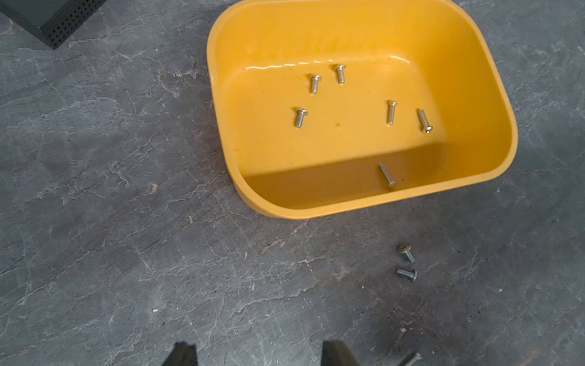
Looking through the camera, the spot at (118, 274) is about 8.1 in away.
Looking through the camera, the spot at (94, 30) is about 9.9 in away.
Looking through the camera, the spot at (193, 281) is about 8.7 in away.
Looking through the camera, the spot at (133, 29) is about 10.3 in away.
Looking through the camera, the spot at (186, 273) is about 8.7 in away.
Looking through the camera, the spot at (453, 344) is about 10.8 in away.
